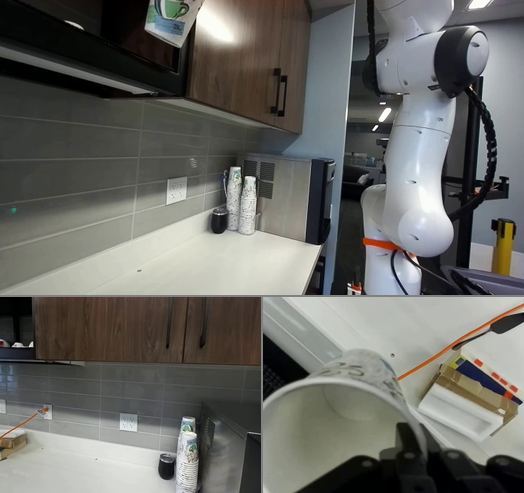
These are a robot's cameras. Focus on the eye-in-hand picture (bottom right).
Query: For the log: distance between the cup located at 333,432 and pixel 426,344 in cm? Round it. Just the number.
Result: 77
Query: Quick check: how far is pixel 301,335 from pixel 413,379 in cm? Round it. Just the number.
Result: 40
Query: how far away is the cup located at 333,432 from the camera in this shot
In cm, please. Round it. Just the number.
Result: 24
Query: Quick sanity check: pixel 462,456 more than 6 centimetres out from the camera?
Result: yes
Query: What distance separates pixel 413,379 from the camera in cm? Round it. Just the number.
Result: 103
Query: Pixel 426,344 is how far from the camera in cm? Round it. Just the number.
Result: 97
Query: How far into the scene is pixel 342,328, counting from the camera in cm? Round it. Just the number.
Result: 98
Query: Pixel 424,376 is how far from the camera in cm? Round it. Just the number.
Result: 101
